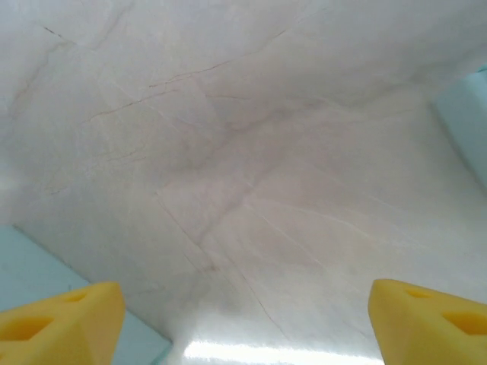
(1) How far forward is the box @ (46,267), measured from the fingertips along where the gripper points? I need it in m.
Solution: 0.083
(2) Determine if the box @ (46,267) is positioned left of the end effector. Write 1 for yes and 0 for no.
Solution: 1
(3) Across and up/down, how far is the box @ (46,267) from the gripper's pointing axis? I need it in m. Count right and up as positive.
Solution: -0.130, -0.064
